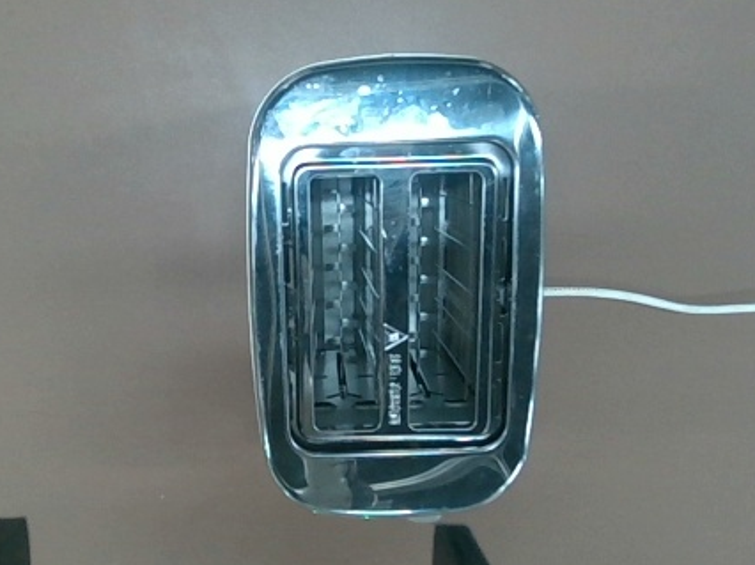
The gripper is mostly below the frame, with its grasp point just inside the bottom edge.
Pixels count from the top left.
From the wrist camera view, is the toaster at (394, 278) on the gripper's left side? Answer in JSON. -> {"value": false}
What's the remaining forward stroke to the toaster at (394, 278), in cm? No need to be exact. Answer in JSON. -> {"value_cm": 21}
